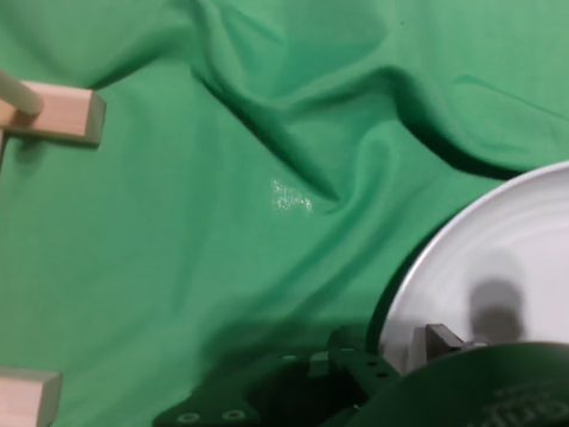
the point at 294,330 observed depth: 8.9 in
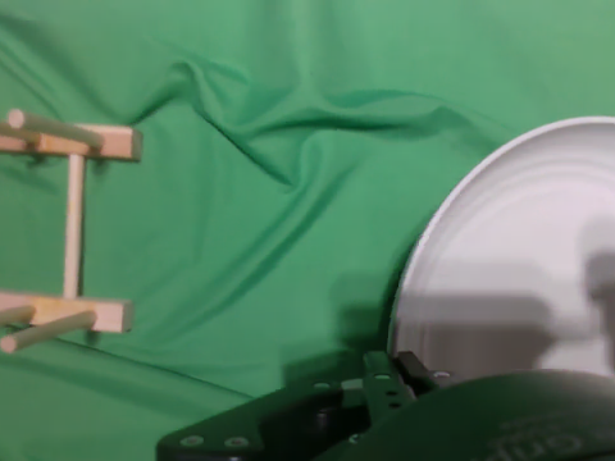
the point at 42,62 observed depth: 15.2 in
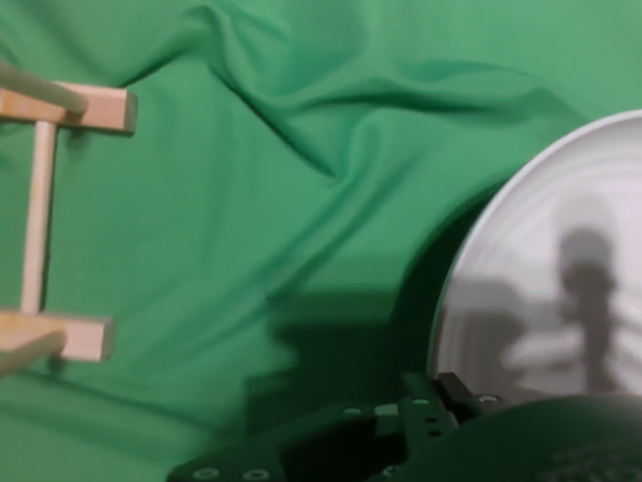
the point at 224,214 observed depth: 13.0 in
